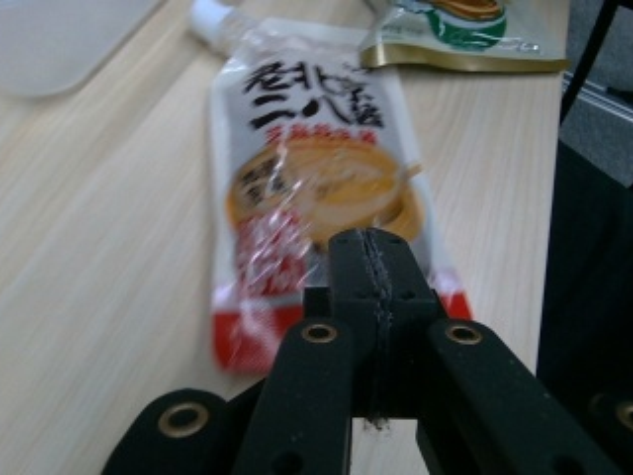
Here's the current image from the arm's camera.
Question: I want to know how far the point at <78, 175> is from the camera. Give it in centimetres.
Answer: 16.6 cm

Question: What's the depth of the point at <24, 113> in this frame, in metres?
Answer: 0.173 m

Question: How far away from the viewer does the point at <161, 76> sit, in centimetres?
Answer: 19.2 cm

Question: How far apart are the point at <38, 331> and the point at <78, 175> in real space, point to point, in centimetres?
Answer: 6.0 cm

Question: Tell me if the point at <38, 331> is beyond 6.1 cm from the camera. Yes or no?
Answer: yes

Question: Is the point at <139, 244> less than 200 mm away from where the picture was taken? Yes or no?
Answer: yes

